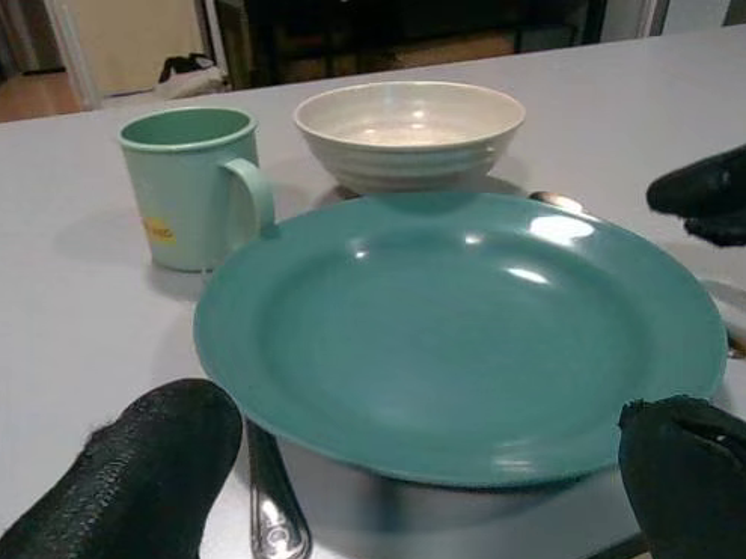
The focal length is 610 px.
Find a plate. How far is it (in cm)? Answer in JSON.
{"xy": [460, 333], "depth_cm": 30.2}
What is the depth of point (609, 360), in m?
0.276
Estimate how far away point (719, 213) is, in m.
0.293
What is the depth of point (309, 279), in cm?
32.9
